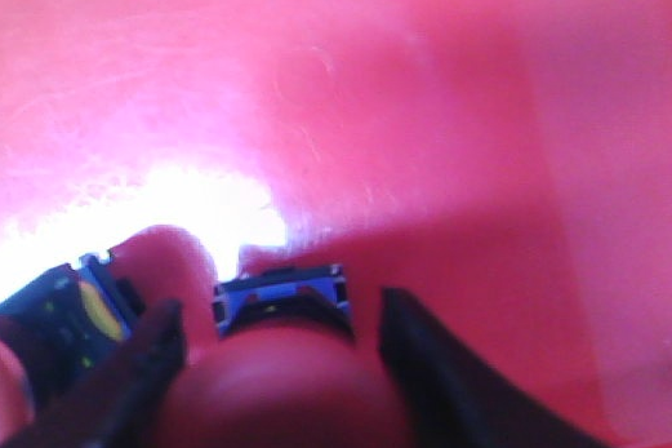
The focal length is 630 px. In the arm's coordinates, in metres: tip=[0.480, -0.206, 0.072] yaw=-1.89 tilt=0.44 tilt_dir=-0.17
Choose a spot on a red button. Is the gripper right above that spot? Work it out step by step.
Red button: pixel (281, 393)
Spot straight below the gripper: (293, 344)
Gap right in the picture: about 0.001 m
Gap up in the picture: about 0.000 m
Picture right, in the arm's axes = (cos(yaw), sin(yaw)) = (cos(-1.89), sin(-1.89)) = (-0.314, -0.949)
Picture up, in the arm's axes = (-sin(yaw), cos(yaw)) = (0.949, -0.314)
Move = gap right * picture right + gap up * picture up = 0.001 * (-0.314, -0.949) + 0.000 * (0.949, -0.314) = (0.000, -0.001) m
Target = tip + move = (0.480, -0.206) + (0.000, -0.001) = (0.480, -0.207) m
Distance to move = sqrt(0.000^2 + (-0.001)^2) = 0.001 m
Lined up (within 0.02 m)? 0.001 < 0.02, so yes
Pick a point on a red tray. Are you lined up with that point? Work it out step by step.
Red tray: pixel (385, 69)
Spot straight below the gripper: (293, 344)
Gap right in the picture: about 0.022 m
Gap up in the picture: about 0.060 m
Picture right, in the arm's axes = (cos(yaw), sin(yaw)) = (cos(-1.89), sin(-1.89)) = (-0.314, -0.949)
Picture up, in the arm's axes = (-sin(yaw), cos(yaw)) = (0.949, -0.314)
Move = gap right * picture right + gap up * picture up = 0.022 * (-0.314, -0.949) + 0.060 * (0.949, -0.314) = (0.050, -0.040) m
Target = tip + move = (0.480, -0.206) + (0.050, -0.040) = (0.530, -0.246) m
Distance to move = sqrt(0.050^2 + (-0.040)^2) = 0.064 m
Lined up (within 0.02 m)? 0.064 >= 0.02, so no
